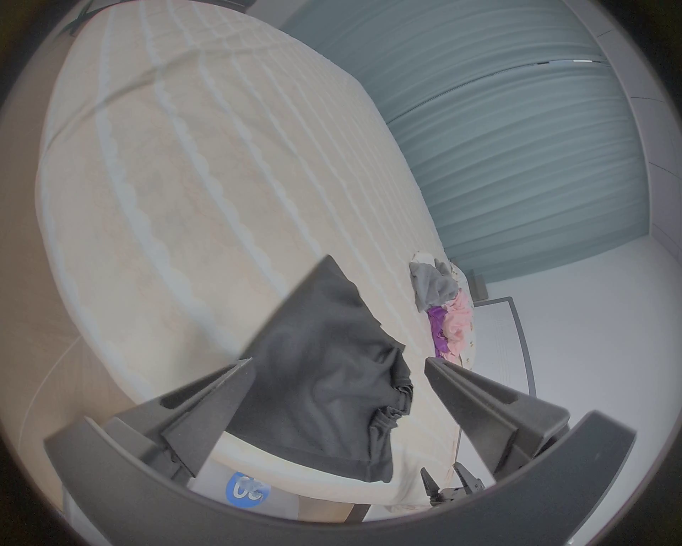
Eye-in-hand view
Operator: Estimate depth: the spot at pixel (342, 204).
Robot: 31.1 cm
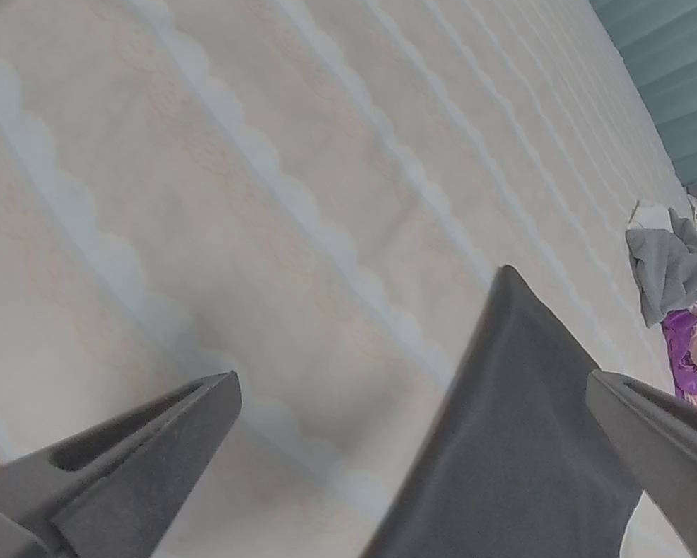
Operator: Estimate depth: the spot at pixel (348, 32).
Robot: 20.0 cm
